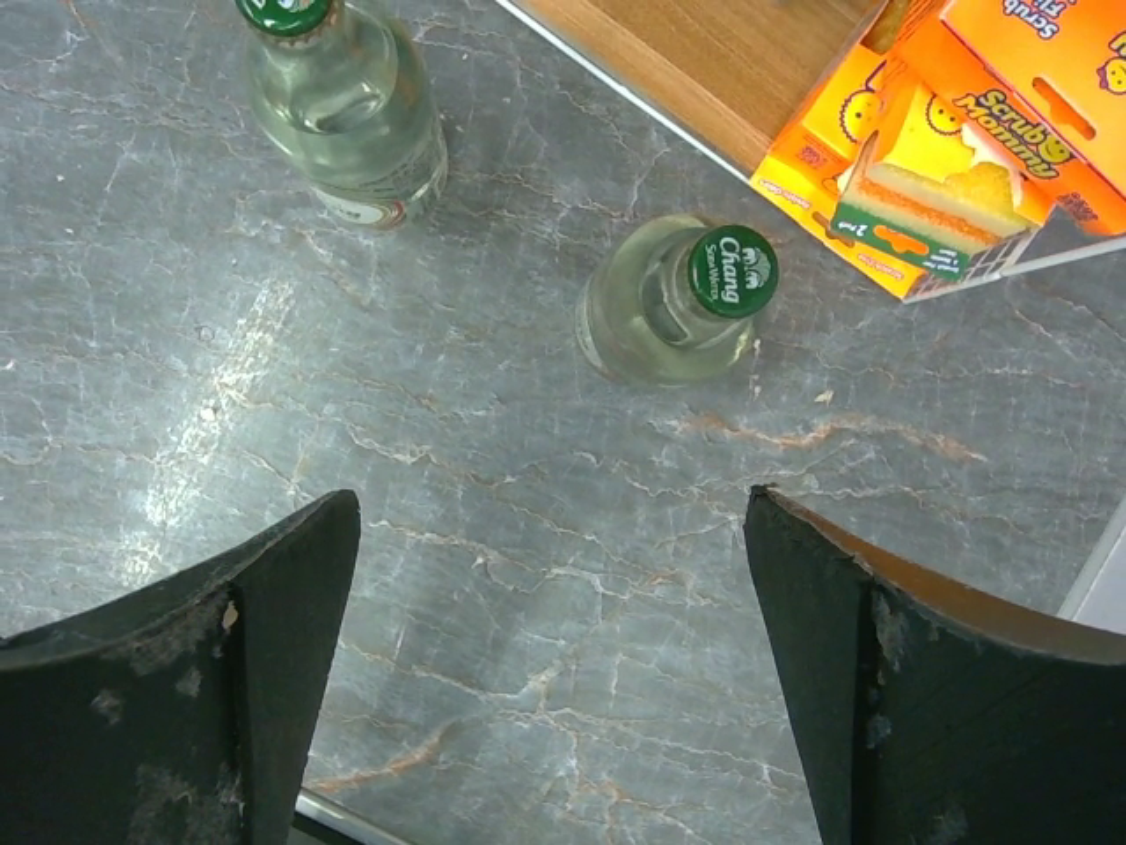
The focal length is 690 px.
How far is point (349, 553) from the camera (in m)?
0.143
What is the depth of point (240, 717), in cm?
9.4
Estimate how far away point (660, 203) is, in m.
0.362
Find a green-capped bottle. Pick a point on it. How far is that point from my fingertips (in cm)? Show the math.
Where the fingertips would meet: pixel (549, 508), depth ≈ 14.9 cm
Green-capped bottle: pixel (342, 101), depth ≈ 22.0 cm
Forward = object depth − fingertip depth = 22.0 − 14.9 = 7.1 cm
Right of the fingertips ≈ -6.8 cm
Down from the fingertips ≈ -12.2 cm
Distance = √(forward² + right² + down²) = √(7.1² + (-6.8)² + (-12.2)²) = 15.7 cm
